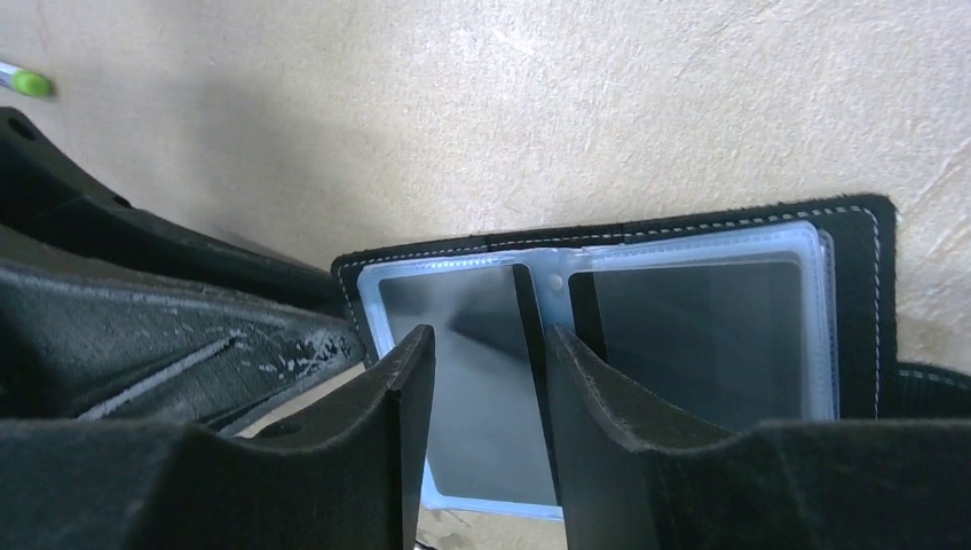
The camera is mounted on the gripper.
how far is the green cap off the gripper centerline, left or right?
0.197 m left
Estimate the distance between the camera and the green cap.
0.211 m
